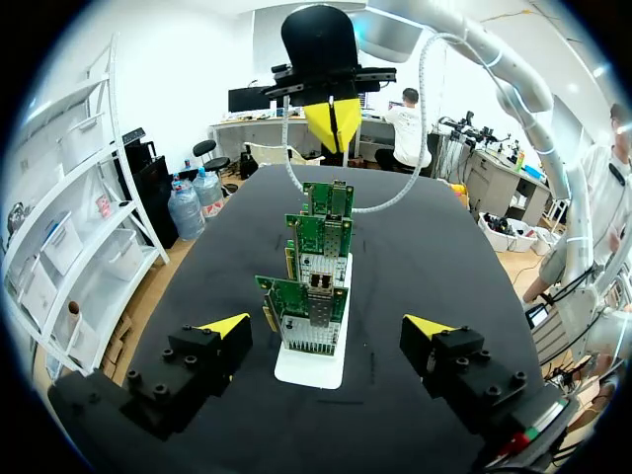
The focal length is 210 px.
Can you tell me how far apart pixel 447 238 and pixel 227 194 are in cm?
217.9

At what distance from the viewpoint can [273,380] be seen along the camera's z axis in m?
0.20

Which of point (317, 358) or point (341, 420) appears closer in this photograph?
point (341, 420)

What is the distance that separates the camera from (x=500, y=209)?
1.50 metres

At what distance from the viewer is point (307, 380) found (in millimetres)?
204

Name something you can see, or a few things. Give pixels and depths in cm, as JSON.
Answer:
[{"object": "metal network port", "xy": [318, 297], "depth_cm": 12.6}]

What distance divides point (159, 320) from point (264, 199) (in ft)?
1.25

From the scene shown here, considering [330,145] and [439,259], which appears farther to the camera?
[439,259]

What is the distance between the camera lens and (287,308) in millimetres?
161

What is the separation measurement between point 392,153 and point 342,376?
7.171ft

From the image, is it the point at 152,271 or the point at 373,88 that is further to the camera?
the point at 152,271

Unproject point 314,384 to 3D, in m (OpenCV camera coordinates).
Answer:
(-0.013, 0.167, 0.201)

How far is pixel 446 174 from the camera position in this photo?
220.9 cm

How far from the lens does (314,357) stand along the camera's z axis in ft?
0.75

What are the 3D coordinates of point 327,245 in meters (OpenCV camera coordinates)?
(0.002, 0.004, 0.205)

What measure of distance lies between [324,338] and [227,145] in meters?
3.15

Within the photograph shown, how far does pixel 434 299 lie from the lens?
0.30 metres

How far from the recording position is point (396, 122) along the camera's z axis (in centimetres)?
173.5
